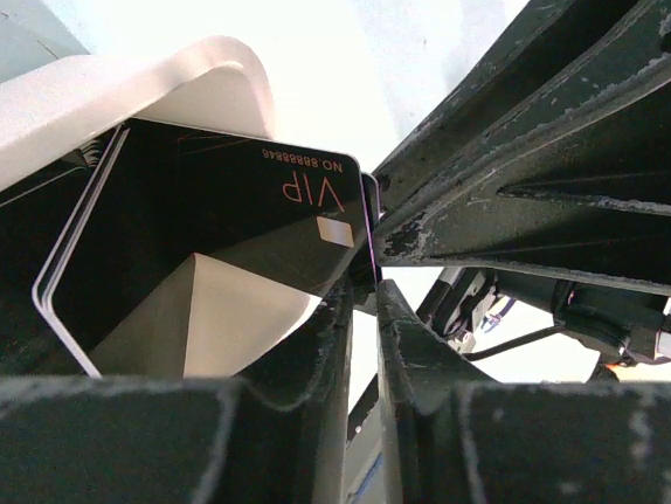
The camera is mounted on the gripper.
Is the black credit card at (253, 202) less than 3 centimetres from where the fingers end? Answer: No.
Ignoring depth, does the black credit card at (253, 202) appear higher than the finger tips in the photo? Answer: Yes.
